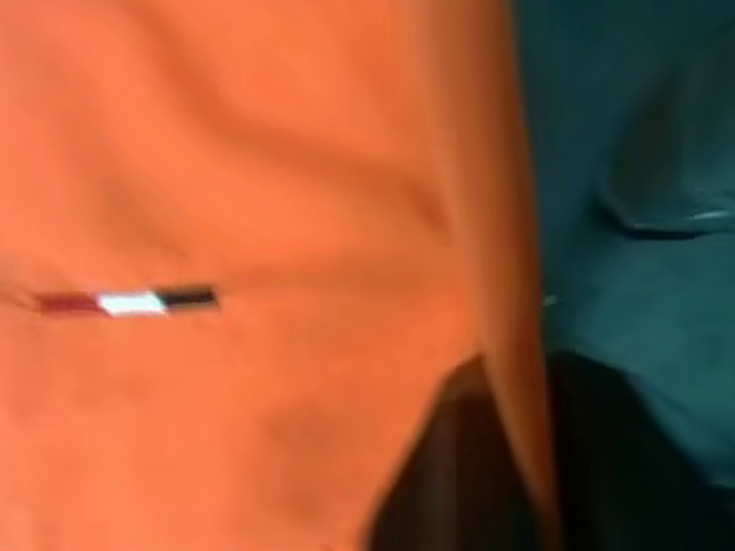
For this photo, is the spot at pixel (125, 62) or the spot at pixel (73, 420) closer to the camera? spot at pixel (125, 62)
How far would I have to move to get from the spot at pixel (64, 336) to the spot at pixel (73, 420) in a straight line (centimetres)? Number only. 1.9
Depth comparison between the spot at pixel (674, 468) and the spot at pixel (62, 351): which is farther? spot at pixel (62, 351)
Compute the depth of the spot at pixel (12, 99) in camera coordinates. Use centimetres. Number only. 15.6
Depth-wise, how much farther is the spot at pixel (64, 336) than the spot at pixel (667, 459) (centimetres)? Number only. 10.3
